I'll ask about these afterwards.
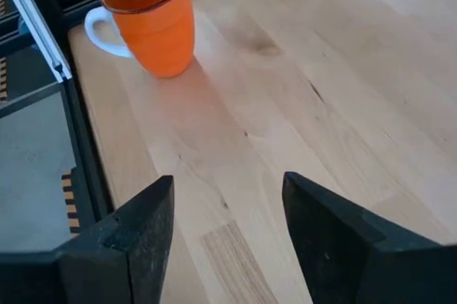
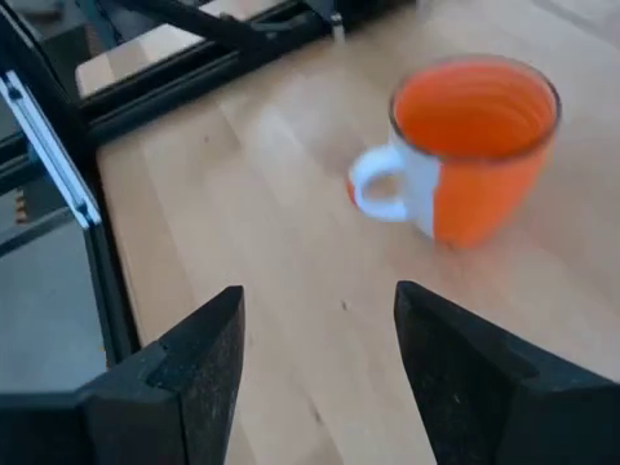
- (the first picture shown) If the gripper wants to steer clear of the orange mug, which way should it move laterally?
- right
